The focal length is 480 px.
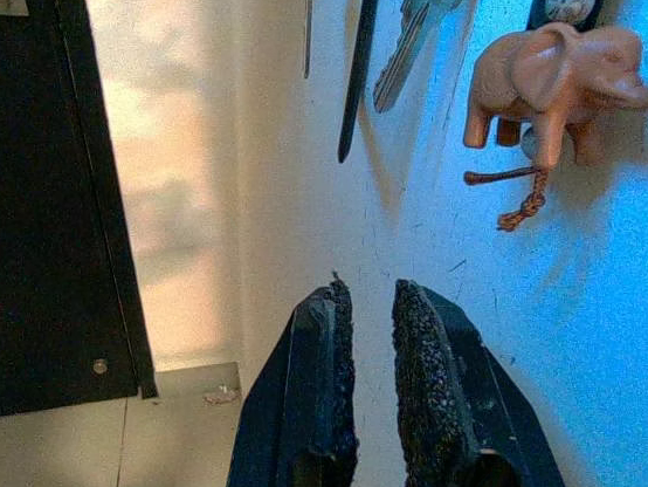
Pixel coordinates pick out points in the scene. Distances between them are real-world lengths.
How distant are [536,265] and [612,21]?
50mm

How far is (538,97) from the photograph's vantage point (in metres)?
0.077

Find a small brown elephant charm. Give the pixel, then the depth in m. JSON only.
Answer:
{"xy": [558, 76], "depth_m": 0.075}

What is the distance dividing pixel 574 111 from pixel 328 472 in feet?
0.226

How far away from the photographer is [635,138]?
8.2 cm

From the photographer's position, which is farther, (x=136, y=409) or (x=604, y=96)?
(x=136, y=409)

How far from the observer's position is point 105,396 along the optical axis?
0.945 meters

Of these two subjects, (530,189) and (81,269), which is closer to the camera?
(530,189)

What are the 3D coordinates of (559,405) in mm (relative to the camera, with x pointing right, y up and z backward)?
(50, -35, -101)

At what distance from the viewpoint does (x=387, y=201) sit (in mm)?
188

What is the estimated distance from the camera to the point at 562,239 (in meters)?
0.099

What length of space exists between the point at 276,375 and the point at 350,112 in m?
0.154

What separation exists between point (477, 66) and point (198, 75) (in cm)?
67.3

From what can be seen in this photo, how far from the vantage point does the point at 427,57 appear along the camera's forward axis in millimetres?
147

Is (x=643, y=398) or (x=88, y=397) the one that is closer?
(x=643, y=398)

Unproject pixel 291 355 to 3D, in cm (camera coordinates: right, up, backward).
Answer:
(-0.6, -1.9, -8.3)

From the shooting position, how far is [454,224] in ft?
0.458

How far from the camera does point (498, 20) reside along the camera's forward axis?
118 mm
